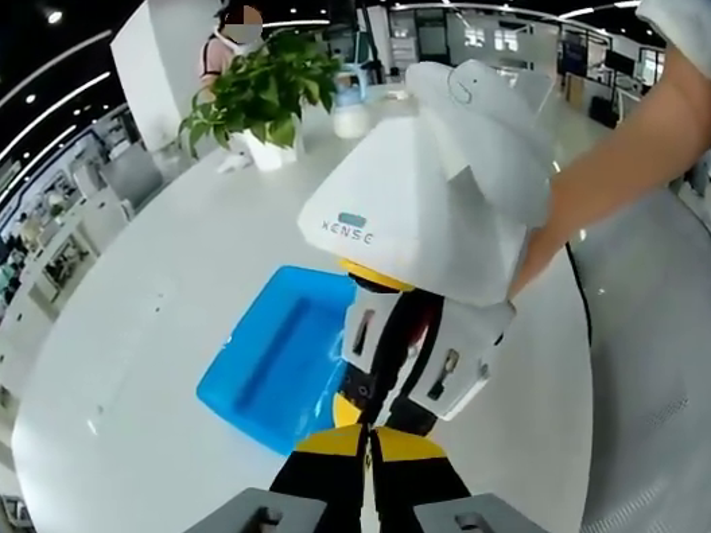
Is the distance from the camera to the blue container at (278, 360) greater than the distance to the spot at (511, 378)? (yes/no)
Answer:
Yes
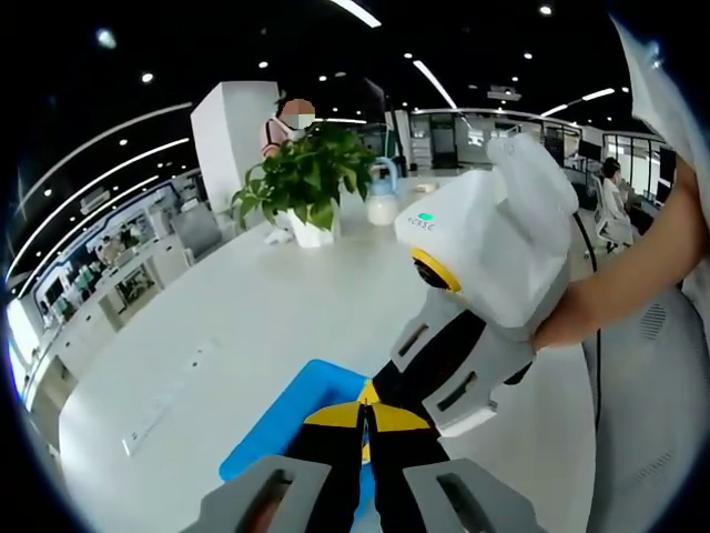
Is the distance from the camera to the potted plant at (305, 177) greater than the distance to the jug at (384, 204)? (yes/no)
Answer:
No
